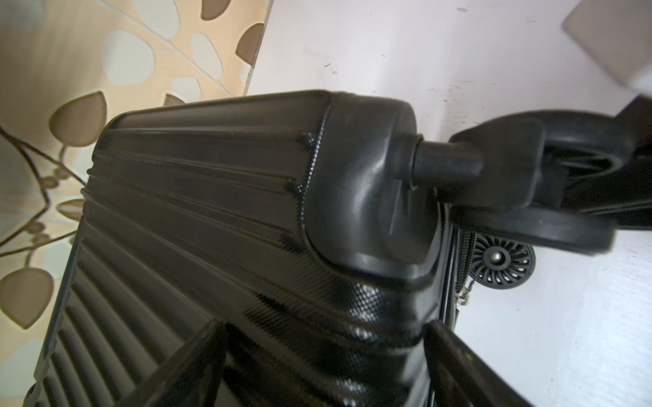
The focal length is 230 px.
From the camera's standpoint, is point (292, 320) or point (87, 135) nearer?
point (292, 320)

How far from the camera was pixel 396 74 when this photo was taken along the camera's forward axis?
12.44 inches

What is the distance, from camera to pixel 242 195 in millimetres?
110

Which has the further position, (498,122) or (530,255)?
(530,255)

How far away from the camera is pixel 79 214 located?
0.346 metres

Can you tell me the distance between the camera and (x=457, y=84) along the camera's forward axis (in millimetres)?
273

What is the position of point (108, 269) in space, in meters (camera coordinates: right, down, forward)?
(-0.161, 0.047, 0.169)

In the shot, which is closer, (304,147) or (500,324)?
(304,147)

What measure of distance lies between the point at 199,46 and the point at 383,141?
50.1 centimetres

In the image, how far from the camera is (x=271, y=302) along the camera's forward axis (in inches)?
3.59

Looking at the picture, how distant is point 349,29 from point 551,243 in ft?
1.325

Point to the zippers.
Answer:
(465,253)

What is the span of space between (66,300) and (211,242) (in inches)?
7.92

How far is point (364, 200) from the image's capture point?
0.270 feet

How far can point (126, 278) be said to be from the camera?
15.4 cm

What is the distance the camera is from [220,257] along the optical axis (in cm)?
11.2

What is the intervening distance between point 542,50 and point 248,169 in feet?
1.053

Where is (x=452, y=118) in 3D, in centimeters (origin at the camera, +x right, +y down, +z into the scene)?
(15.1, -9.3, 27.0)
